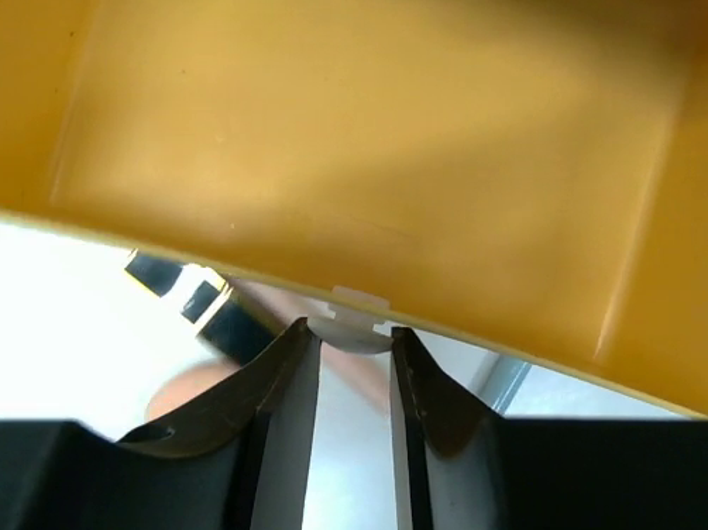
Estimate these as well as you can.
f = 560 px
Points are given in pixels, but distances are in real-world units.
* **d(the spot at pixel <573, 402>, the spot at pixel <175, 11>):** 22.9 centimetres
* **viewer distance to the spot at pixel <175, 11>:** 15.3 centimetres
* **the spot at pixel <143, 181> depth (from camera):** 15.4 centimetres
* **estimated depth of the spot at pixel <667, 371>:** 14.4 centimetres
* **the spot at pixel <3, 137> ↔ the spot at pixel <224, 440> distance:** 10.4 centimetres
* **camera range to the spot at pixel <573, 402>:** 25.8 centimetres
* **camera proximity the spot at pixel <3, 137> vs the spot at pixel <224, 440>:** the spot at pixel <224, 440>
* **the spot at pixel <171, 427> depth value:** 7.7 centimetres
